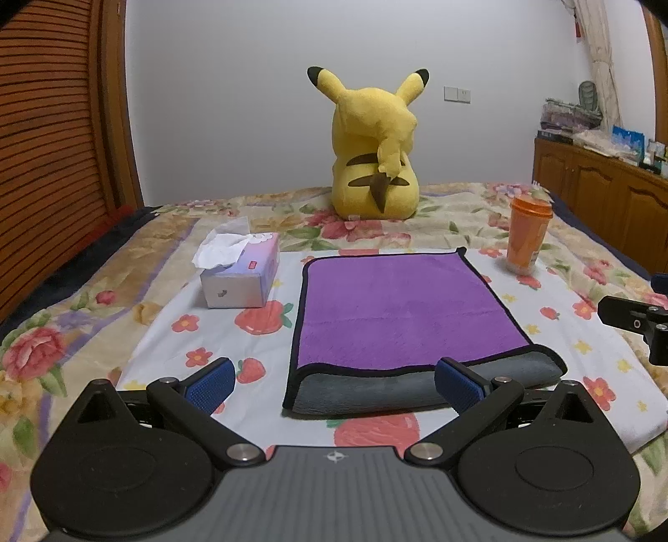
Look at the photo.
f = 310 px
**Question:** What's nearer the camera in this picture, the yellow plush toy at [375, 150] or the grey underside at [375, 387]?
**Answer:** the grey underside

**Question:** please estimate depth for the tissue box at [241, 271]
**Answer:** around 15.9 inches

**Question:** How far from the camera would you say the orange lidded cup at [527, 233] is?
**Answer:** around 17.7 inches

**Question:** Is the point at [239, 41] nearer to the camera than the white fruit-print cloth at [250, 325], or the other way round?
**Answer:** the white fruit-print cloth at [250, 325]

